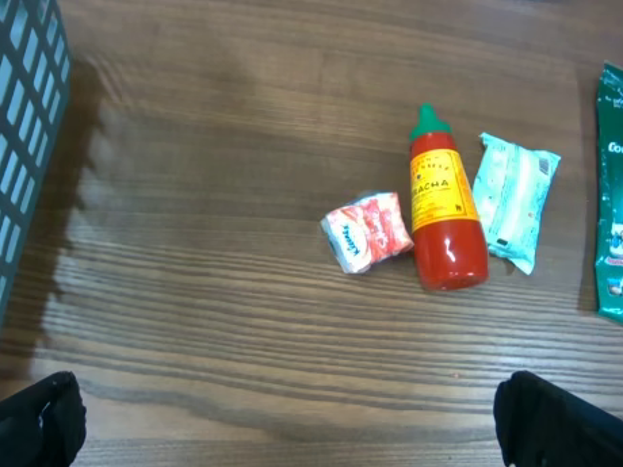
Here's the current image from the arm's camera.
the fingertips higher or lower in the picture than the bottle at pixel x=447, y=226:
Lower.
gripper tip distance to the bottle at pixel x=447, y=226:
30 centimetres.
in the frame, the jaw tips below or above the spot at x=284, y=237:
Below.
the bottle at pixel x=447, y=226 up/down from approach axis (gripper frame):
Down: 8 centimetres.
